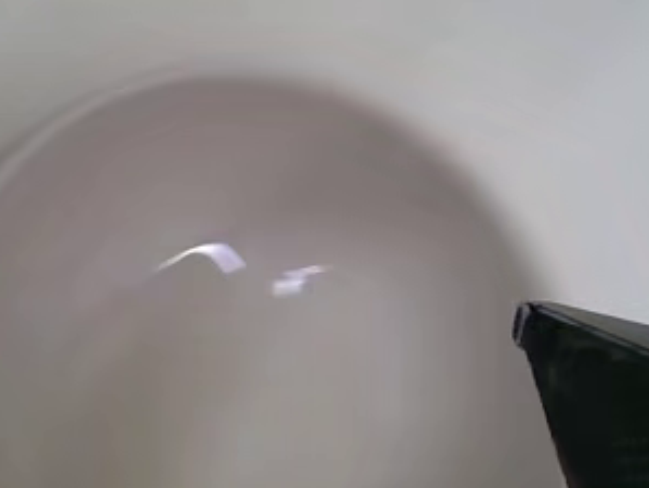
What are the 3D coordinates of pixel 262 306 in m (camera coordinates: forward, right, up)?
(0.204, -0.015, -0.015)

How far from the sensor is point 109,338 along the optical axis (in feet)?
0.62

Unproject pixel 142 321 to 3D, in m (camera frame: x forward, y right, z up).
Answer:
(0.194, -0.042, -0.018)

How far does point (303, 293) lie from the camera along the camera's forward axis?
208 mm

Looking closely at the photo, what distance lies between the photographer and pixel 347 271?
8.26 inches

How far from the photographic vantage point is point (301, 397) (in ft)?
0.67

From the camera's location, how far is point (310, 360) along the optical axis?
20.6cm

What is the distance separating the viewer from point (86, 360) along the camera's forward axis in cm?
18.7

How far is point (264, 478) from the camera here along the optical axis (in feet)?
0.65

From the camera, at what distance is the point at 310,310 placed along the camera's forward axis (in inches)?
8.16

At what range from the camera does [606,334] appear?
0.302 ft
